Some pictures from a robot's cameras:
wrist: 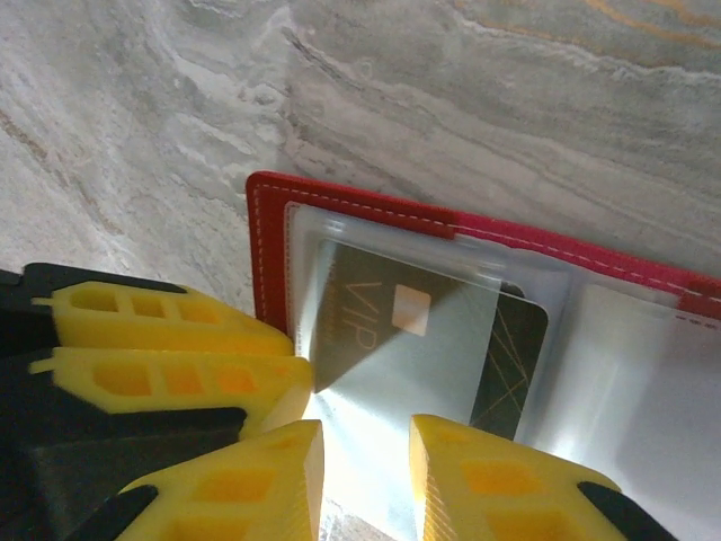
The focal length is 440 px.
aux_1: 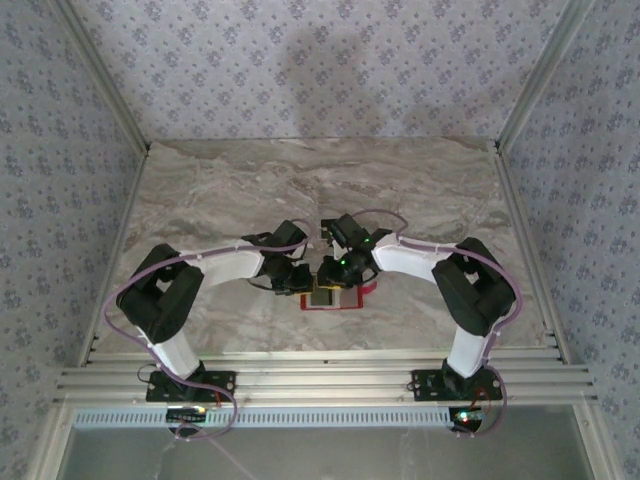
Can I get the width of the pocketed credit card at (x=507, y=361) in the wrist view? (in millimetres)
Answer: 57
